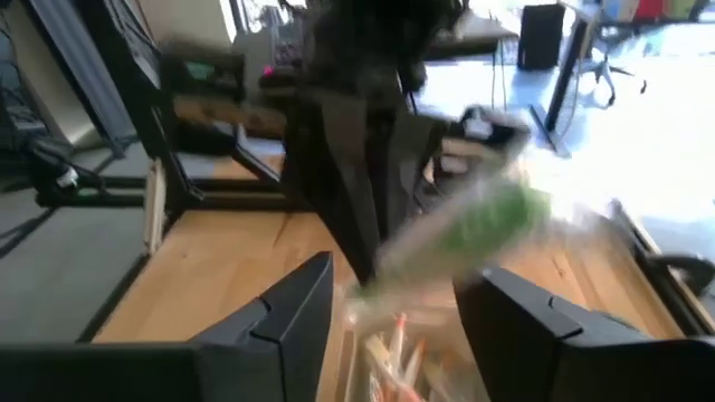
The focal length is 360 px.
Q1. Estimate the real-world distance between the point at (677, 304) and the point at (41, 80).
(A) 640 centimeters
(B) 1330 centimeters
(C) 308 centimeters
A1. (C)

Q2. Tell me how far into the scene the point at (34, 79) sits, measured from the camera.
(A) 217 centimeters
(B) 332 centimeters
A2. (A)

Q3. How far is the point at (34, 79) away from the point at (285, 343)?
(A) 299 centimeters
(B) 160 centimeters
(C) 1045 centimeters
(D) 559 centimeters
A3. (A)

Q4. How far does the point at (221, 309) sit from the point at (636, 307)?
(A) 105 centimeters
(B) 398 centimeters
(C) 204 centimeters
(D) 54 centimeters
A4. (D)

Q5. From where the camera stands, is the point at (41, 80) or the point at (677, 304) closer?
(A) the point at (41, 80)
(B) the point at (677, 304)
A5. (B)

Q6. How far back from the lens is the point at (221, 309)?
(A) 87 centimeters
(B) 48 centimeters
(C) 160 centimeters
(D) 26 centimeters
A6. (B)

